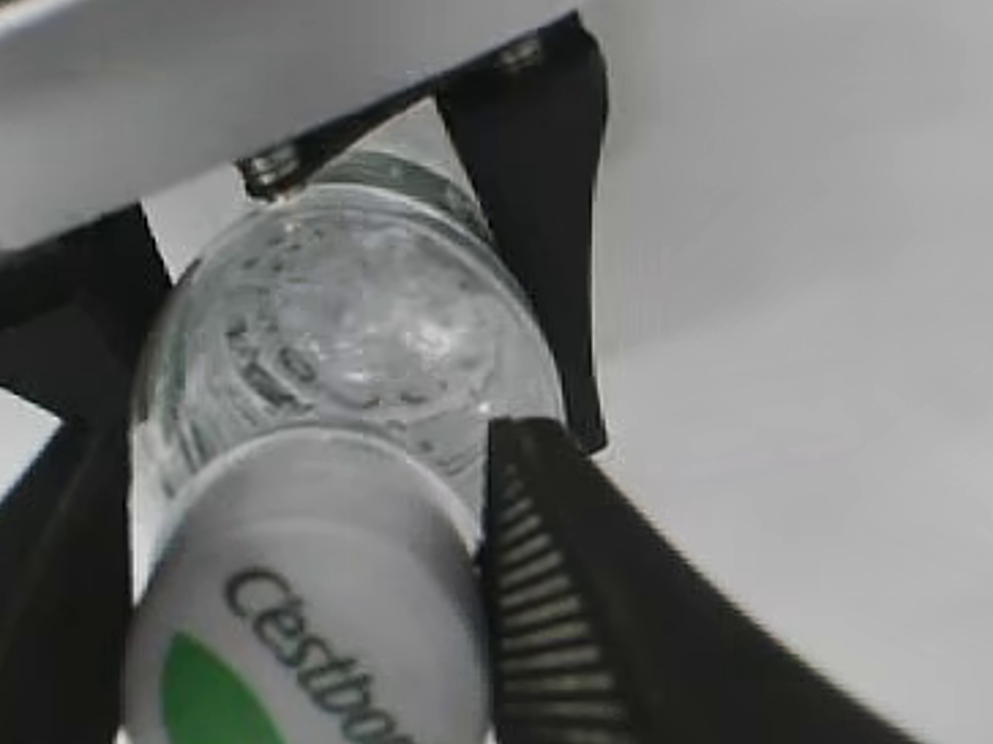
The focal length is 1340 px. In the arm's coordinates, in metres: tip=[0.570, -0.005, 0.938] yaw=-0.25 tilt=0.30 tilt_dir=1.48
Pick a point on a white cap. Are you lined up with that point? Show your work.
White cap: at (306, 682)
Spot straight below the gripper: (313, 520)
Error right in the picture ≈ -0.001 m
Error up in the picture ≈ -0.008 m
Picture right, in the arm's axes = (cos(yaw), sin(yaw)) = (cos(-0.25), sin(-0.25)) = (0.969, -0.247)
Picture up, in the arm's axes = (-sin(yaw), cos(yaw)) = (0.247, 0.969)
Move = error right * picture right + error up * picture up = -0.001 * (0.969, -0.247) + (-0.008) * (0.247, 0.969) = (-0.003, -0.008) m
New position = tip + move = (0.570, -0.005) + (-0.003, -0.008) = (0.567, -0.013) m
Length of the move = sqrt((-0.003)^2 + (-0.008)^2) = 0.009 m
Lined up (within 0.02 m)? 0.009 < 0.02, so yes
